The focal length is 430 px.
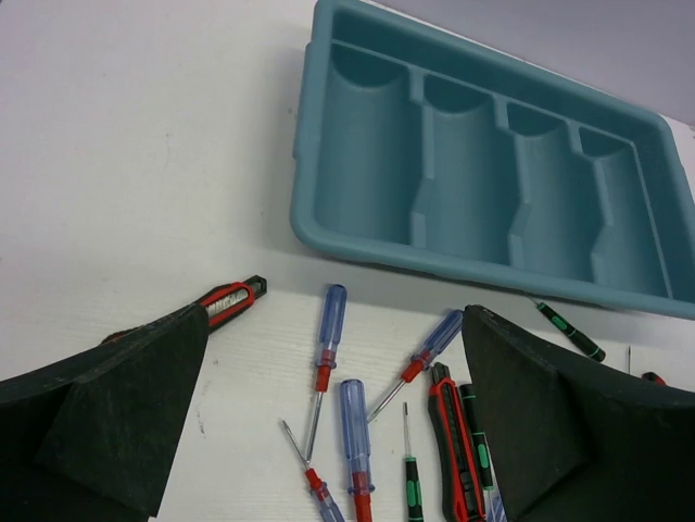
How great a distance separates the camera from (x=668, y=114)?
2.511ft

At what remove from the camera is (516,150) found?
0.48m

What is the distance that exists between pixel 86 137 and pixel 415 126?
1.076 feet

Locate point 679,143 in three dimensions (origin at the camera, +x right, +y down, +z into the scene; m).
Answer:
(0.588, -0.221, 0.748)

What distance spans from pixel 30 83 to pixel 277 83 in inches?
9.44

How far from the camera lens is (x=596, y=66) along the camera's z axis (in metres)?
0.68

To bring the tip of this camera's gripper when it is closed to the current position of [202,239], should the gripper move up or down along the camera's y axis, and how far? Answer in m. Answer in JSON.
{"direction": "up", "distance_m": 0.042}

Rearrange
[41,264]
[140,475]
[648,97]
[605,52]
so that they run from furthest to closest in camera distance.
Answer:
1. [648,97]
2. [605,52]
3. [41,264]
4. [140,475]

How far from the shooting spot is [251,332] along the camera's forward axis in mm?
388

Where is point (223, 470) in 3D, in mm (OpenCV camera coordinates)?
(-104, 167, 345)

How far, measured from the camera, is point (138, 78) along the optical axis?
0.43 meters

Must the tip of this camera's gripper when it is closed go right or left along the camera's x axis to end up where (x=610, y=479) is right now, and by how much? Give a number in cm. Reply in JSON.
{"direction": "right", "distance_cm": 4.7}

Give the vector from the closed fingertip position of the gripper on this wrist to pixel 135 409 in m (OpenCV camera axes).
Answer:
(-0.046, 0.018, -0.049)

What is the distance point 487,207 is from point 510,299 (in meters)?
0.11

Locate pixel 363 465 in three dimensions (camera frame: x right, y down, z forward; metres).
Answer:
(0.011, 0.173, 0.367)

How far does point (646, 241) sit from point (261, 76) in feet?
1.76

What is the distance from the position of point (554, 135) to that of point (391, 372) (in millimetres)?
409

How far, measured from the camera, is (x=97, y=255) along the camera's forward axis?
14.43 inches

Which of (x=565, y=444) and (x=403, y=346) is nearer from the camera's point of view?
(x=565, y=444)

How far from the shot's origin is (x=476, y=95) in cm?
53.5

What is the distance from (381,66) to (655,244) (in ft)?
1.38

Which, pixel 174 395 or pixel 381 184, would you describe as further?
pixel 381 184

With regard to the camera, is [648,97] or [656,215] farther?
[648,97]

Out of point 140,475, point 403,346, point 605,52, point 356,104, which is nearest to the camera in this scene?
point 140,475

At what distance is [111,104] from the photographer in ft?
1.36

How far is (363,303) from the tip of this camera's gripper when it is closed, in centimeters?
28.6

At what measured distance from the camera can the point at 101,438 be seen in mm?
87
